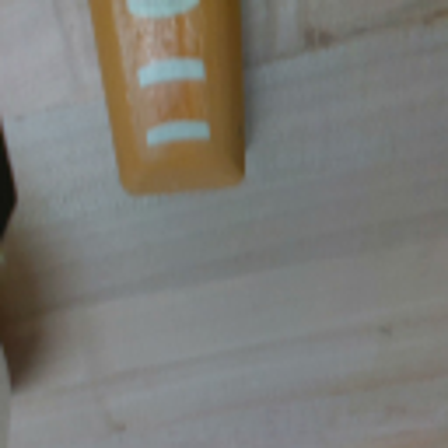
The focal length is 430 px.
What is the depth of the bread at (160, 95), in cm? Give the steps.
Actual size ≈ 4.4 cm
Opposite edges: (107, 98), (244, 92)
Size in the image = √((244 - 107)² + (98 - 92)²) = 137 px
Distance from the camera = focal length × actual size / size in the image = 430 × 4.4 / 137 = 13.8 cm
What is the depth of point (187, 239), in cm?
19.0
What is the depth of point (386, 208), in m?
0.184
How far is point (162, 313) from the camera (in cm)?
20.7
